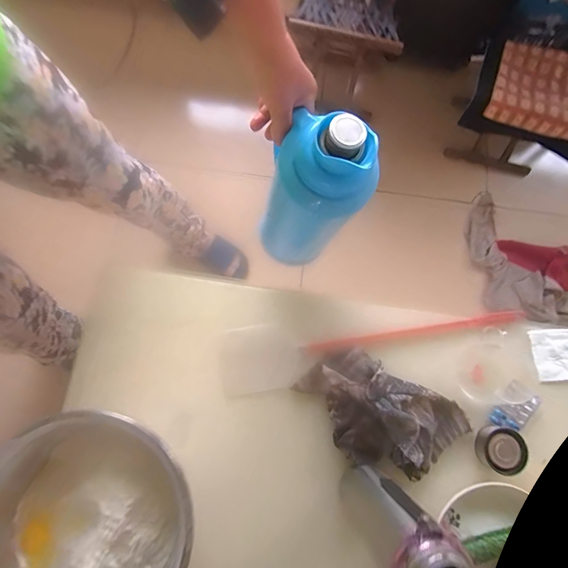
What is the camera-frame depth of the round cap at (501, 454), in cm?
54.4
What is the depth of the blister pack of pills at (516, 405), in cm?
57.3
